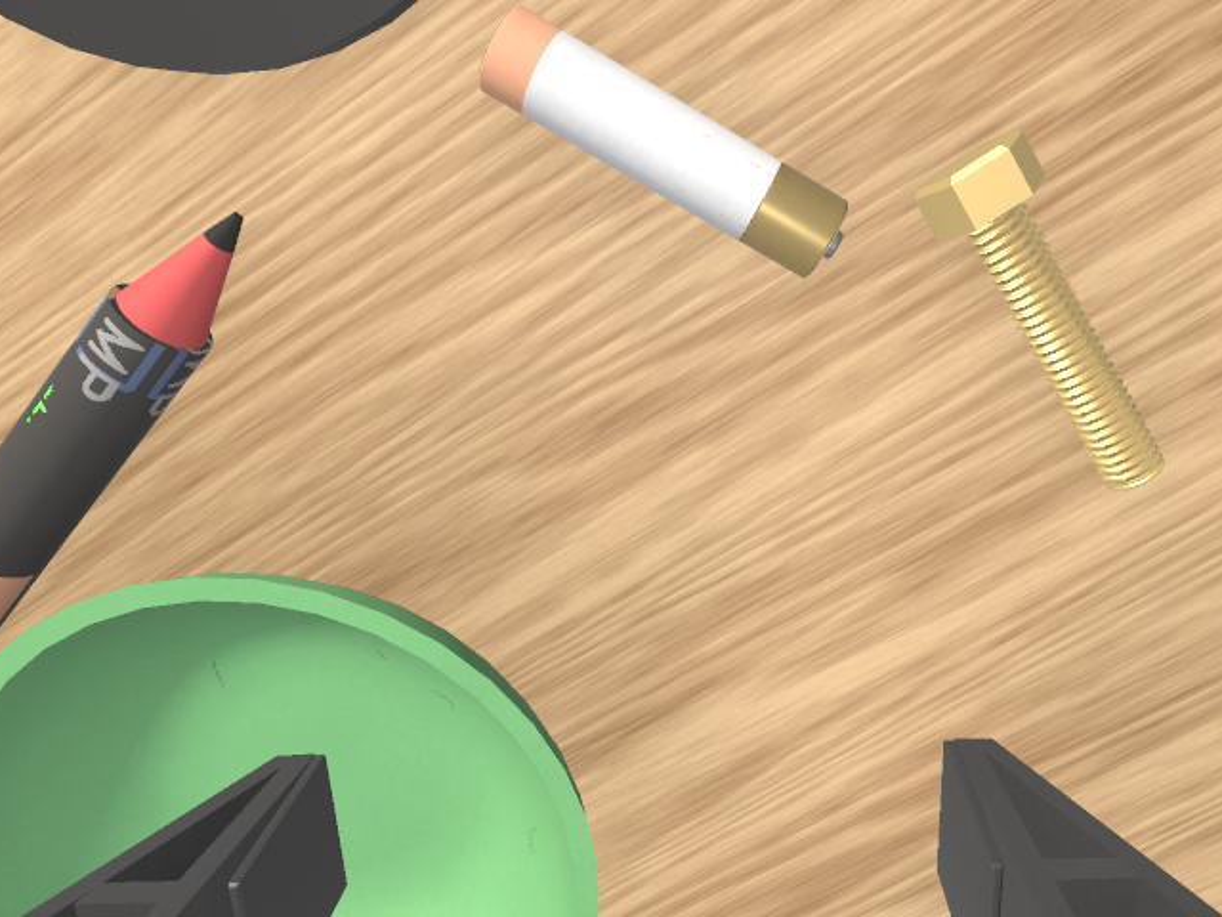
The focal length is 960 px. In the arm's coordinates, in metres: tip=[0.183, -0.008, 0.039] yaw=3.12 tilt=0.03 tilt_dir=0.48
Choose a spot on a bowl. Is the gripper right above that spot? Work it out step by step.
Bowl: pixel (231, 700)
Spot straight below the gripper: (669, 625)
Gap right in the picture ≈ -0.063 m
Gap up in the picture ≈ -0.008 m
Picture right, in the arm's axes = (cos(yaw), sin(yaw)) = (cos(3.12), sin(3.12)) = (-1.000, 0.022)
Picture up, in the arm's axes = (-sin(yaw), cos(yaw)) = (-0.022, -1.000)
Move = gap right * picture right + gap up * picture up = -0.063 * (-1.000, 0.022) + (-0.008) * (-0.022, -1.000) = (0.063, 0.007) m
New position = tip + move = (0.183, -0.008) + (0.063, 0.007) = (0.246, -0.001) m
Length of the move = sqrt(0.063^2 + 0.007^2) = 0.063 m
Lined up (within 0.02 m)? 0.063 >= 0.02, so no
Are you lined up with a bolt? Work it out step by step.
Bolt: pixel (1041, 298)
Spot straight below the gripper: (669, 625)
Gap right in the picture ≈ 0.047 m
Gap up in the picture ≈ 0.048 m
Picture right, in the arm's axes = (cos(yaw), sin(yaw)) = (cos(3.12), sin(3.12)) = (-1.000, 0.022)
Picture up, in the arm's axes = (-sin(yaw), cos(yaw)) = (-0.022, -1.000)
Move = gap right * picture right + gap up * picture up = 0.047 * (-1.000, 0.022) + 0.048 * (-0.022, -1.000) = (-0.048, -0.047) m
New position = tip + move = (0.183, -0.008) + (-0.048, -0.047) = (0.135, -0.055) m
Length of the move = sqrt((-0.048)^2 + (-0.047)^2) = 0.067 m
Lined up (within 0.02 m)? 0.067 >= 0.02, so no
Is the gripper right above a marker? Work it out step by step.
Marker: pixel (67, 449)
Spot straight below the gripper: (669, 625)
Gap right in the picture ≈ -0.072 m
Gap up in the picture ≈ 0.032 m
Picture right, in the arm's axes = (cos(yaw), sin(yaw)) = (cos(3.12), sin(3.12)) = (-1.000, 0.022)
Picture up, in the arm's axes = (-sin(yaw), cos(yaw)) = (-0.022, -1.000)
Move = gap right * picture right + gap up * picture up = -0.072 * (-1.000, 0.022) + 0.032 * (-0.022, -1.000) = (0.071, -0.034) m
New position = tip + move = (0.183, -0.008) + (0.071, -0.034) = (0.254, -0.042) m
Length of the move = sqrt(0.071^2 + (-0.034)^2) = 0.079 m
Lined up (within 0.02 m)? 0.079 >= 0.02, so no
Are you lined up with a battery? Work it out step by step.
Battery: pixel (661, 142)
Spot straight below the gripper: (669, 625)
Gap right in the picture ≈ 0.003 m
Gap up in the picture ≈ 0.067 m
Picture right, in the arm's axes = (cos(yaw), sin(yaw)) = (cos(3.12), sin(3.12)) = (-1.000, 0.022)
Picture up, in the arm's axes = (-sin(yaw), cos(yaw)) = (-0.022, -1.000)
Move = gap right * picture right + gap up * picture up = 0.003 * (-1.000, 0.022) + 0.067 * (-0.022, -1.000) = (-0.004, -0.067) m
New position = tip + move = (0.183, -0.008) + (-0.004, -0.067) = (0.179, -0.075) m
Length of the move = sqrt((-0.004)^2 + (-0.067)^2) = 0.067 m
Lined up (within 0.02 m)? 0.067 >= 0.02, so no
